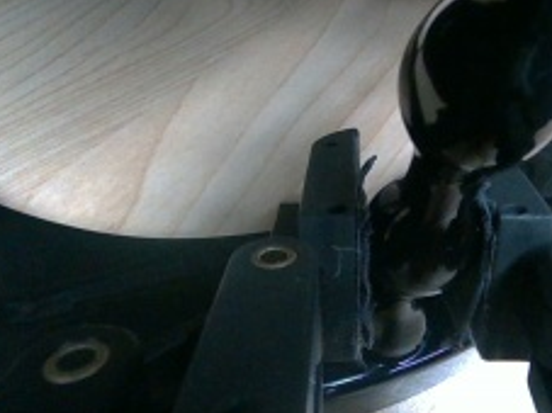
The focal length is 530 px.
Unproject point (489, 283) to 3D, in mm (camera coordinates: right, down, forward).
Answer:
(34, 12, 80)

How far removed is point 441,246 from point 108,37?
0.136 m

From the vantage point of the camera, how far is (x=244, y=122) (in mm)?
156

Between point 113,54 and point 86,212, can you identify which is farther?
point 113,54

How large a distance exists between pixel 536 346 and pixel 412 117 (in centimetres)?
4.0

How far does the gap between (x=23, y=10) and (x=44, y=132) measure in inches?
2.12

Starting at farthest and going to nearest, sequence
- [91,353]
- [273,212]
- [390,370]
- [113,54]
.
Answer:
[113,54]
[273,212]
[390,370]
[91,353]

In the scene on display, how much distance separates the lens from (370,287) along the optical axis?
92 millimetres

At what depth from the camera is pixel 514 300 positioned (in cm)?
8.0

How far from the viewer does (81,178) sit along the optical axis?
0.146 m

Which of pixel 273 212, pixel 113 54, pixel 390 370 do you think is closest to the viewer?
pixel 390 370

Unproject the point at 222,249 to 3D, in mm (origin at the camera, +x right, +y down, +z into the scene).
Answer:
(-11, 9, 120)

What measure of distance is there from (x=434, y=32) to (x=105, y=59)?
5.18 inches

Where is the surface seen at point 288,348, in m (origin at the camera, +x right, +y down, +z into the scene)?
(0.002, 0.016, 0.061)

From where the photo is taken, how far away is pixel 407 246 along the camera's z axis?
85 millimetres

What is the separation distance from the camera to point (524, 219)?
0.077m

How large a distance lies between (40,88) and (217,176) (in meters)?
0.061

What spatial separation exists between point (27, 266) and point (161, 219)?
3.4cm

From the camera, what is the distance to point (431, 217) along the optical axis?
0.080 metres

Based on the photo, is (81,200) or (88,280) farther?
(81,200)

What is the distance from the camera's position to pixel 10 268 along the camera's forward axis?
0.110 metres

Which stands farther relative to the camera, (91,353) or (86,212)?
(86,212)

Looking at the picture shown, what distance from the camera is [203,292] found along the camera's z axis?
4.23 inches
